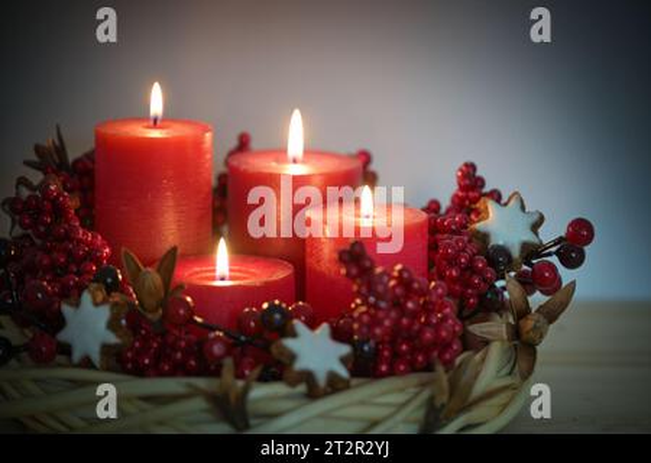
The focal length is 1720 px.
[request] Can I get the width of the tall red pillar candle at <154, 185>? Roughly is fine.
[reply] Roughly 7 centimetres.
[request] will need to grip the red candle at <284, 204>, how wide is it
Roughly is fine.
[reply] Roughly 7 centimetres.
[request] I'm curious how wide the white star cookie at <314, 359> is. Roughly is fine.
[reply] Roughly 4 centimetres.
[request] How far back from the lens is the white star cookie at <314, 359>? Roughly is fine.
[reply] Roughly 86 centimetres.
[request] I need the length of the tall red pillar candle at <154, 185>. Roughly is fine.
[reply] Roughly 10 centimetres.
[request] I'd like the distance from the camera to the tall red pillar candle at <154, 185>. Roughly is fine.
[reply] Roughly 99 centimetres.
